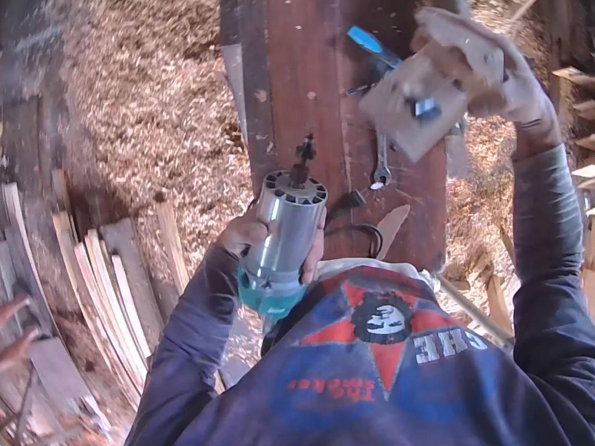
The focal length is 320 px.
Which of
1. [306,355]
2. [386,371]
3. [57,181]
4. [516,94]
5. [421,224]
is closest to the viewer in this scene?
[516,94]

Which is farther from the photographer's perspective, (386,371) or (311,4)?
(311,4)

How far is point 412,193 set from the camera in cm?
63.5

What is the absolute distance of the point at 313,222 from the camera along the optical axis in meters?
0.330

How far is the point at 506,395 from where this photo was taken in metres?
0.195

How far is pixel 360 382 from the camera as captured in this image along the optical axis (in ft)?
0.857

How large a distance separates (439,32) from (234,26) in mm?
484

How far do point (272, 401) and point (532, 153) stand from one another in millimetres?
365

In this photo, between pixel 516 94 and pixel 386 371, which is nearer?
pixel 516 94

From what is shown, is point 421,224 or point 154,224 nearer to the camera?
point 421,224

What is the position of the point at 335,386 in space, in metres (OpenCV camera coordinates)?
(0.031, 0.148, 0.259)

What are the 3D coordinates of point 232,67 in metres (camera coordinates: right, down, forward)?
(-0.146, -0.331, 0.621)

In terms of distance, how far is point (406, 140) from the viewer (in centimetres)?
25.0

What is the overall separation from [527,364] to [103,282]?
163.1 centimetres

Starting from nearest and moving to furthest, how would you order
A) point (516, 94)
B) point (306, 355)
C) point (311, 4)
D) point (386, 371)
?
point (516, 94) < point (386, 371) < point (306, 355) < point (311, 4)

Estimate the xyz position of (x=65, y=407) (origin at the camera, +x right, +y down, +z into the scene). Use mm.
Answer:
(-1653, 1332, 1517)

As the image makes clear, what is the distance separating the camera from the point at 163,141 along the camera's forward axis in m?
1.306

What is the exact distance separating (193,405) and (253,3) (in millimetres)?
686

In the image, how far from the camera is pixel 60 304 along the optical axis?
61.32 inches

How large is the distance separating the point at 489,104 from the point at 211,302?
0.390 meters

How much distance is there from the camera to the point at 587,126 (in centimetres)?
124.8

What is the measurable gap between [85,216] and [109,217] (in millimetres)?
151

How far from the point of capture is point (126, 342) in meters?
1.416
